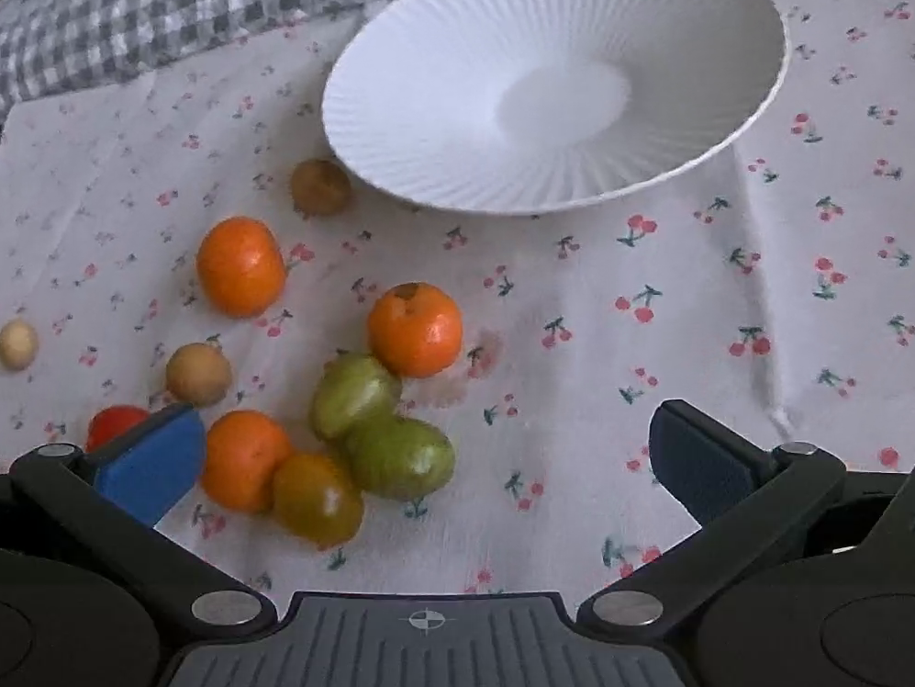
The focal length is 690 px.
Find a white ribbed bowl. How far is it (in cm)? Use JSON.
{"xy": [552, 73], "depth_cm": 33.6}
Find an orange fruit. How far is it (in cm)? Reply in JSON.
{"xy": [415, 327], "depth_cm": 23.7}
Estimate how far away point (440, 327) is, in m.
0.24
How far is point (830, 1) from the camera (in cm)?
30.3
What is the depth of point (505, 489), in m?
0.21
